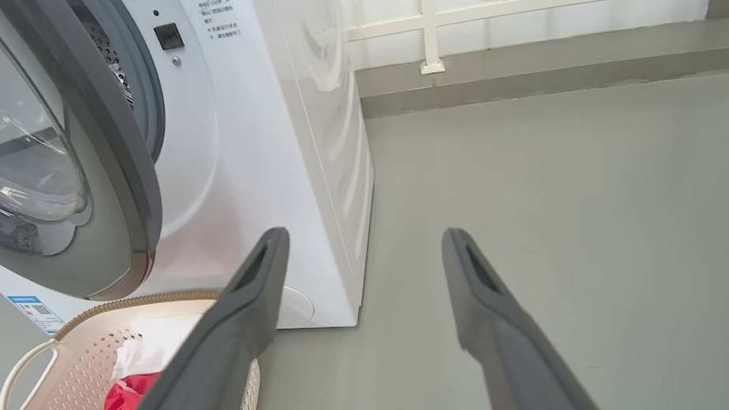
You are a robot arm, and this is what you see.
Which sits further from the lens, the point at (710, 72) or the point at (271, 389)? the point at (710, 72)
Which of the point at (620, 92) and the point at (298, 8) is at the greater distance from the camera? the point at (620, 92)
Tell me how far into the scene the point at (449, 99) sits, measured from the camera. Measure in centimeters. approximately 125.4cm
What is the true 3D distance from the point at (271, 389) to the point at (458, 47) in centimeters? approximately 129.3cm
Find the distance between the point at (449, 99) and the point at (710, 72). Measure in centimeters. approximately 76.4cm
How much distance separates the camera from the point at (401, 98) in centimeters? approximately 126.2cm
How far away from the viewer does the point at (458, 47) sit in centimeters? approximately 141.9cm
